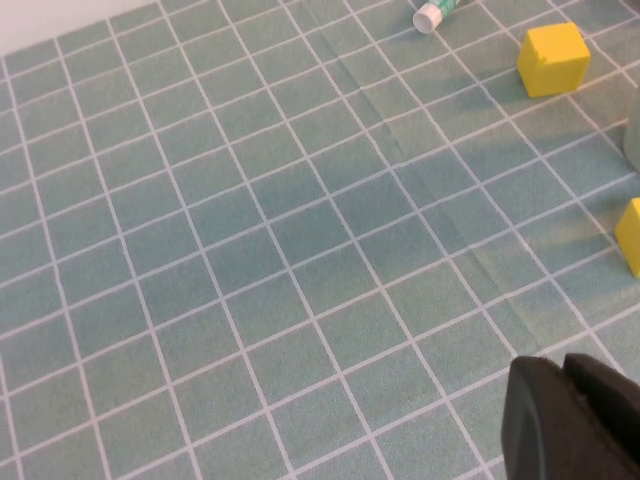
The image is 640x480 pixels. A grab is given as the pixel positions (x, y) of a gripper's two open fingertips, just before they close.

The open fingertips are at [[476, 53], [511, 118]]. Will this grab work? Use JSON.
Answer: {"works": false, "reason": "misses"}

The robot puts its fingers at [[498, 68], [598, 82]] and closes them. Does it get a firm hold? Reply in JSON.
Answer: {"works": true}

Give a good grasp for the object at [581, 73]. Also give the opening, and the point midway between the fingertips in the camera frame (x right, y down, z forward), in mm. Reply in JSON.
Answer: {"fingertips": [[494, 68], [603, 74]], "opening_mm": 76, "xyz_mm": [166, -129, 448]}

